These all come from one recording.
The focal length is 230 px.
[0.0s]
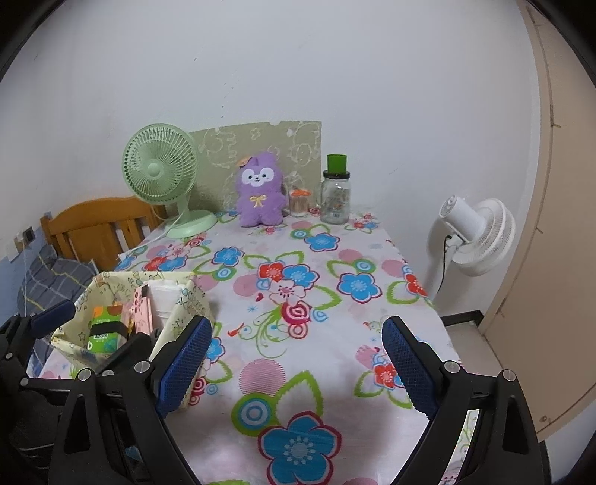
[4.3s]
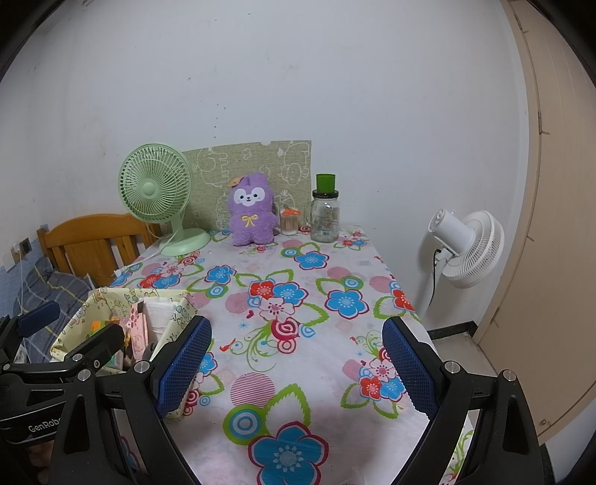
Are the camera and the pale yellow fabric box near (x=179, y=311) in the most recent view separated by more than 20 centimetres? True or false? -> True.
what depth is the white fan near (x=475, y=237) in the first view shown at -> Approximately 58 centimetres.
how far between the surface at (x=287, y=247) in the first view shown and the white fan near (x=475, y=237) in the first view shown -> Approximately 61 centimetres.
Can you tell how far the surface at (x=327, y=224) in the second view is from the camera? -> Approximately 63 centimetres.
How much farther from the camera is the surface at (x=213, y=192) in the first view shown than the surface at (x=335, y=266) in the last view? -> 19 centimetres.
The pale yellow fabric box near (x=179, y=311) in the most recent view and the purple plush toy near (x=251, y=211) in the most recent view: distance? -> Approximately 42 centimetres.
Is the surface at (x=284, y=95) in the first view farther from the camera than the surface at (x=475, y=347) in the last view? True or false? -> False.
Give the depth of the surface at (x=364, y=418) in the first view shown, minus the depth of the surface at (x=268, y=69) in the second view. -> -33 centimetres.
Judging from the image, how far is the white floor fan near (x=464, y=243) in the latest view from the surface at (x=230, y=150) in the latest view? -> Approximately 81 centimetres.
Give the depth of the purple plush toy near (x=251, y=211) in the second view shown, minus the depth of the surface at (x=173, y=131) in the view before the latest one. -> 20 centimetres.
